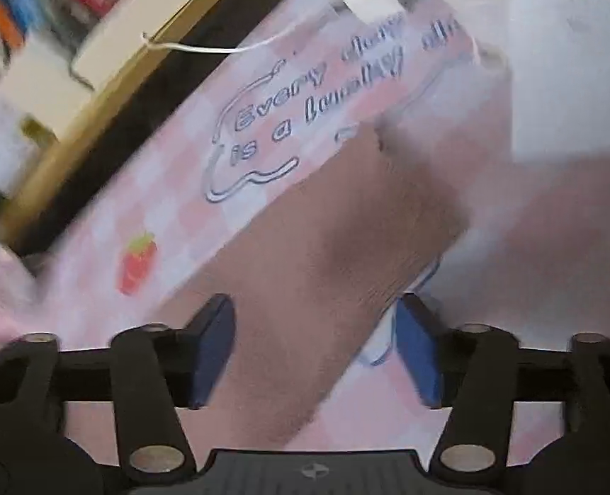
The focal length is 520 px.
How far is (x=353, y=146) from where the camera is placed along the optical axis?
8.29 inches

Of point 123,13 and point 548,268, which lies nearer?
point 548,268

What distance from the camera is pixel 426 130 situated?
0.194 meters

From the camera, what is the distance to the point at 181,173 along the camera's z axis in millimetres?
305

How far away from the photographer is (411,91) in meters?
0.208

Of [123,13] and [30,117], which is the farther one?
[30,117]

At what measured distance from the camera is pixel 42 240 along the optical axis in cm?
40.3

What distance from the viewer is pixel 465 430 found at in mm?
65

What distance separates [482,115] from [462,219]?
0.042 metres

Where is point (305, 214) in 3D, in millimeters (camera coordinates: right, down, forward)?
(0, -13, 213)

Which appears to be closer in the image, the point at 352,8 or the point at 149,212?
the point at 352,8

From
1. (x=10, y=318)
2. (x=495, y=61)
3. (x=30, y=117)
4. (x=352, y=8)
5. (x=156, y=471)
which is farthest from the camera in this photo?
(x=30, y=117)

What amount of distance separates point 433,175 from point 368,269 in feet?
0.133

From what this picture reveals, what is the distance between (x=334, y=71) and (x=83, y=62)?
0.702 ft

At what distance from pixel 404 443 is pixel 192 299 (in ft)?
0.425

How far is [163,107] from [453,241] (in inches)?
10.95

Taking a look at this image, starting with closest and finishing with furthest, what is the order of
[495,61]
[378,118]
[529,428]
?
1. [529,428]
2. [495,61]
3. [378,118]

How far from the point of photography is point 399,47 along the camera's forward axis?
225 millimetres

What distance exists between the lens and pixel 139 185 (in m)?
0.338

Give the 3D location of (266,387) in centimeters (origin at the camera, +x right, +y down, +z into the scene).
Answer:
(-1.4, 5.2, 19.0)

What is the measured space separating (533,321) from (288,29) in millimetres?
236

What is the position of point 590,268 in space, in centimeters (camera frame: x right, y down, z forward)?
(7.8, 0.8, 13.1)

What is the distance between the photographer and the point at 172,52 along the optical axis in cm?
36.2
